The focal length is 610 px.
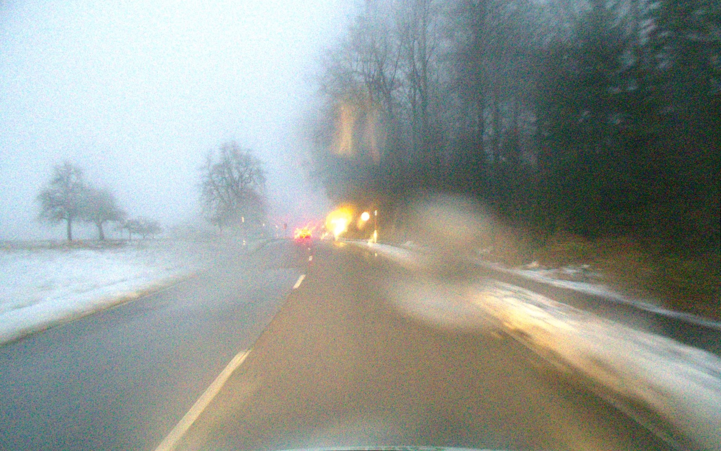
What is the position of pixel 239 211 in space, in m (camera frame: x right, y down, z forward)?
(-8.45, -0.69, 40.49)

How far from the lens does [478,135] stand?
41700mm

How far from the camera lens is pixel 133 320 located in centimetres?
1053

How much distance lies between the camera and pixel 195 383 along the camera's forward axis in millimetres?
6059

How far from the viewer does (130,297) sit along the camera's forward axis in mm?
13799

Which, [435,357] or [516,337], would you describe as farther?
[516,337]

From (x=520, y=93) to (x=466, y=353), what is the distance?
16242 millimetres

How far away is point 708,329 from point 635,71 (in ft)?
35.3

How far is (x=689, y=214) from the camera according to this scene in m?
23.1

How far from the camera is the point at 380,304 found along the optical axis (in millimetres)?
11863

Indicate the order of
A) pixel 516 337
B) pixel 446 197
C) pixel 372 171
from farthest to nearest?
pixel 372 171
pixel 446 197
pixel 516 337

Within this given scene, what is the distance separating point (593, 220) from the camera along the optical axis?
28325 mm

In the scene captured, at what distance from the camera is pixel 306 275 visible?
19.5 meters

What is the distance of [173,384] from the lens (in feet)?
19.9

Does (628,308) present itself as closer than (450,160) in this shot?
Yes

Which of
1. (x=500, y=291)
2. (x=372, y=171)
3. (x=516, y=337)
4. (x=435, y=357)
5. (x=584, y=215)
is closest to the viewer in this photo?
(x=435, y=357)

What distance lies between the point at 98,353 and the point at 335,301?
555cm

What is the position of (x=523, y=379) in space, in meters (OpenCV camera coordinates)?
(1.60, 1.53, 6.19)

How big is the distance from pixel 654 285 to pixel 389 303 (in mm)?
6142

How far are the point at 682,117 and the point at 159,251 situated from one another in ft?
97.9

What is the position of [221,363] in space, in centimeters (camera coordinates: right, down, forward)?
(-163, 153, 683)

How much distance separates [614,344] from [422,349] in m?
2.33

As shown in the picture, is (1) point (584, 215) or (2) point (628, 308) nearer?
(2) point (628, 308)
